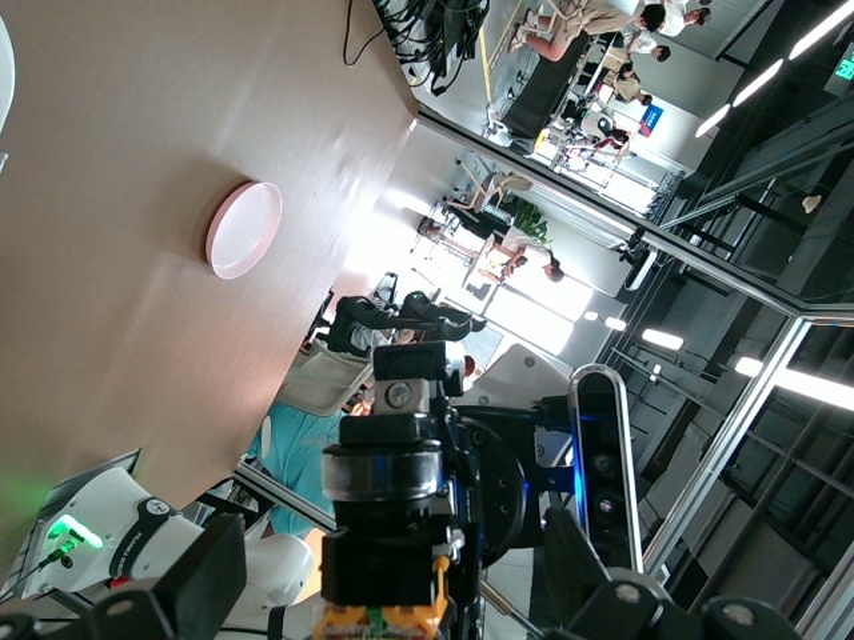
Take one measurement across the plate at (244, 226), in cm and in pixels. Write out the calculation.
Physical size ≈ 17.6 cm
Opposite edges: (219, 276), (266, 183)
Apparent size = √((266 − 219)² + (276 − 183)²) = 104 px
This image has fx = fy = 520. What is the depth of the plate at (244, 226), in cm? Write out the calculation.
Depth = focal length × physical size / apparent size = 520 × 17.6 / 104 = 88.0 cm
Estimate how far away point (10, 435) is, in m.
0.658
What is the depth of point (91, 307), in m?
0.675
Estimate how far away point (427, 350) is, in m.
0.258
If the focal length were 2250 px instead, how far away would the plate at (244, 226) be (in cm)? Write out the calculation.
Depth = focal length × physical size / apparent size = 2250 × 17.6 / 104 = 380.8 cm
